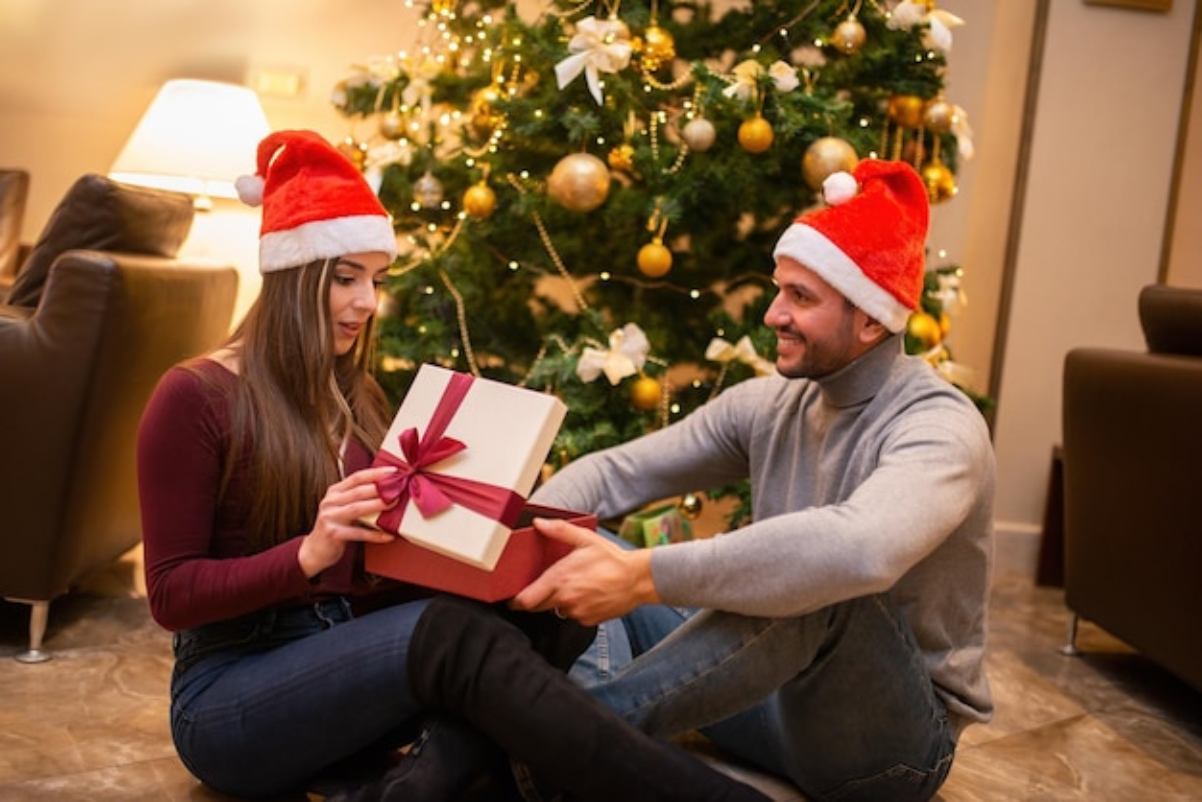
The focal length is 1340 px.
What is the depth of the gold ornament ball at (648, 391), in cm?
282.8
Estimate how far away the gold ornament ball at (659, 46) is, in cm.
291.6
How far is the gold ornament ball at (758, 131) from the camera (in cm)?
275.2
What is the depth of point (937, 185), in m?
3.057
